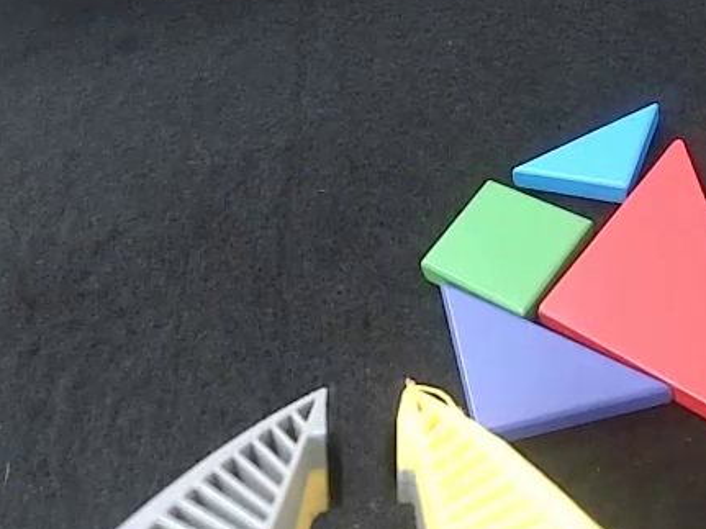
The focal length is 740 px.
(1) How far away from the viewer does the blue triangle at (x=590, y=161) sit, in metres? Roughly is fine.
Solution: Roughly 0.22 m.
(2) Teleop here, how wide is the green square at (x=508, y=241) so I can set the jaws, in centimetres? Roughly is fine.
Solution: Probably around 3 cm.
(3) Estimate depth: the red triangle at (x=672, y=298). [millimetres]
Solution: Looks like 188 mm.
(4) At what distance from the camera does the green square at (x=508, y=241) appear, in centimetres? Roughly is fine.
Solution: Depth: 21 cm.
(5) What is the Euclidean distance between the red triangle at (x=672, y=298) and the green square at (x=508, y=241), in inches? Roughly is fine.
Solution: About 2 in, straight-line.
